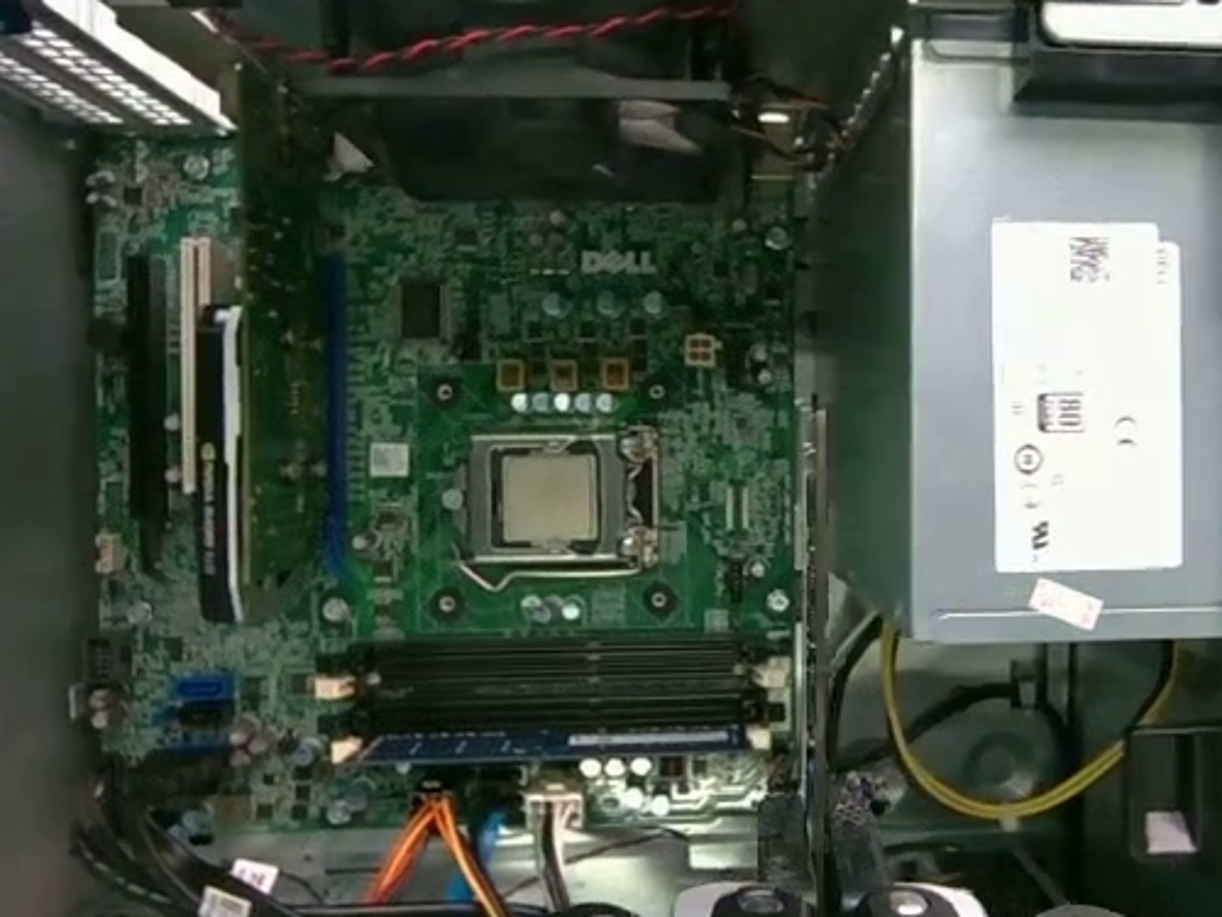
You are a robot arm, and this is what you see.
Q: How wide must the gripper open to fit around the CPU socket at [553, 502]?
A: 7 centimetres
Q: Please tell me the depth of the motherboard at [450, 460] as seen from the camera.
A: 34 centimetres
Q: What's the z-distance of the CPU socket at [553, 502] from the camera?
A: 34 centimetres
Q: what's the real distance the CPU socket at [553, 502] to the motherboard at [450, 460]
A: 4 centimetres
